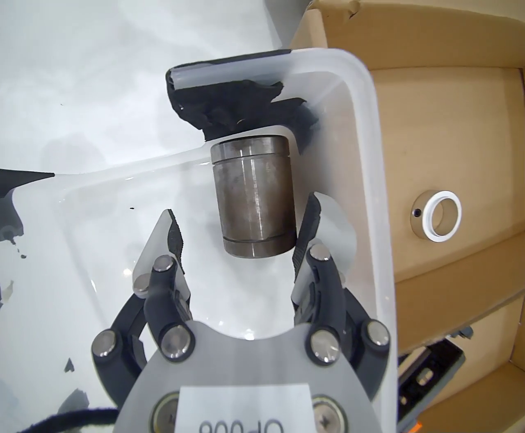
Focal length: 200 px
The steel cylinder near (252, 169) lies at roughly 4.3 in from the camera.
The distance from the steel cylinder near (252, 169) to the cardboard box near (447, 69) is 8.9 in.
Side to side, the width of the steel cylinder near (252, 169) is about 1.8 in.
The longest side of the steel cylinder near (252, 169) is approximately 2.7 in.
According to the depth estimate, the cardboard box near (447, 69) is 6.6 in from the camera.
